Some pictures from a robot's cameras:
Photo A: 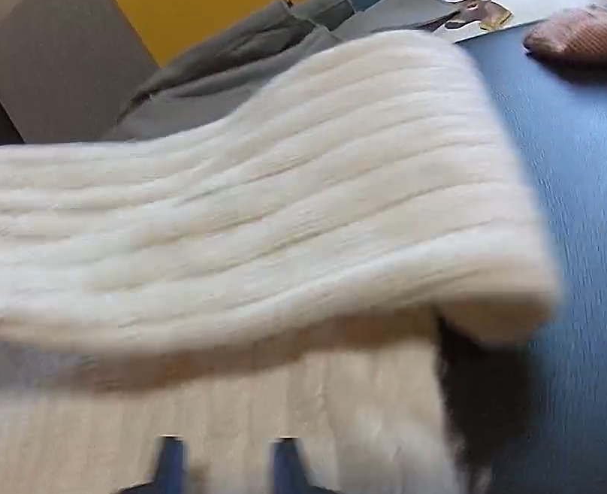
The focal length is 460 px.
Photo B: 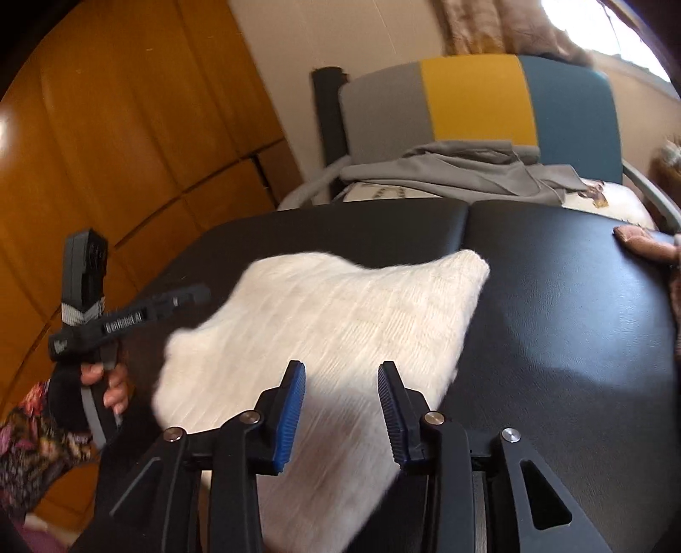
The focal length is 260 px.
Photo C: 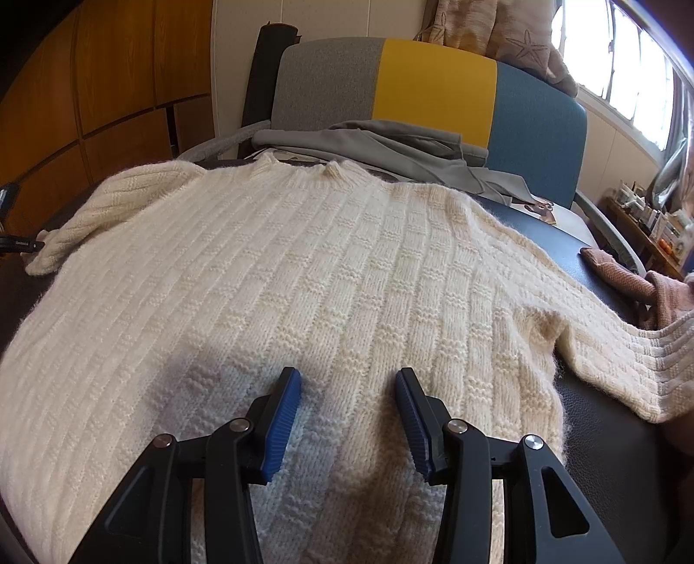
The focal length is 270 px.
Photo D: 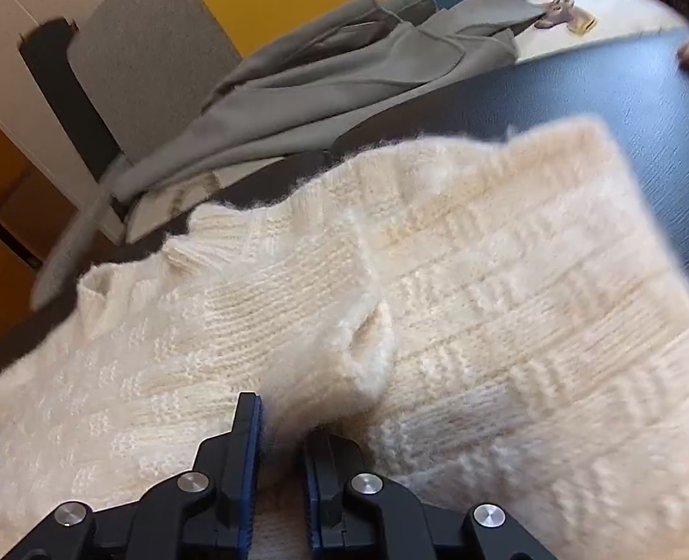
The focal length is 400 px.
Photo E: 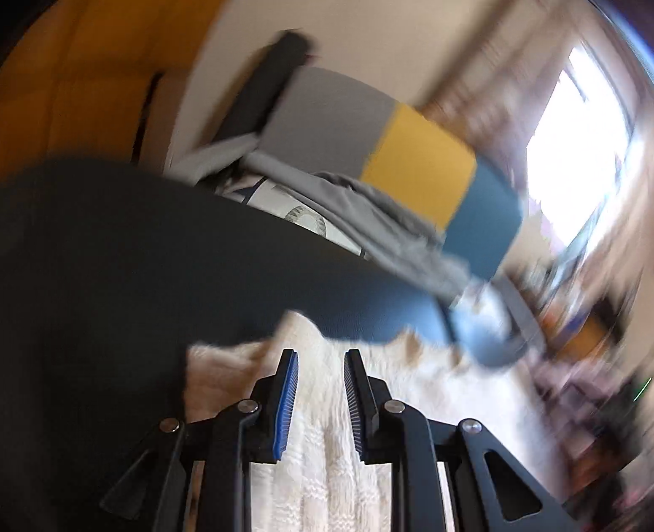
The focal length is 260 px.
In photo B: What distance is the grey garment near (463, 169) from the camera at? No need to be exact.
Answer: approx. 0.65 metres
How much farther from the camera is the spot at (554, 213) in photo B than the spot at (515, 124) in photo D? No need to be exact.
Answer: 0.11 metres
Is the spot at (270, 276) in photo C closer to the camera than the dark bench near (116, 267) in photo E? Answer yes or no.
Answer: yes
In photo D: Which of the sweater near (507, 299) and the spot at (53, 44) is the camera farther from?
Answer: the spot at (53, 44)
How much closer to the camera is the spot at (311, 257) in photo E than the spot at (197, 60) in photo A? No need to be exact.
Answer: 0.37 metres
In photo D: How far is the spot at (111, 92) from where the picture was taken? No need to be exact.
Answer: approx. 0.73 metres
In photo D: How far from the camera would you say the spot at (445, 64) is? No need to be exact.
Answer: approx. 0.47 metres
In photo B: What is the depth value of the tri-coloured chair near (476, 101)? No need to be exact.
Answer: approx. 0.61 metres
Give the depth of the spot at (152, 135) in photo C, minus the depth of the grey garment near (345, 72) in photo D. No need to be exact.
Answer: 0.14 metres
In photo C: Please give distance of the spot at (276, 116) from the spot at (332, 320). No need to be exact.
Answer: approx. 1.00 metres
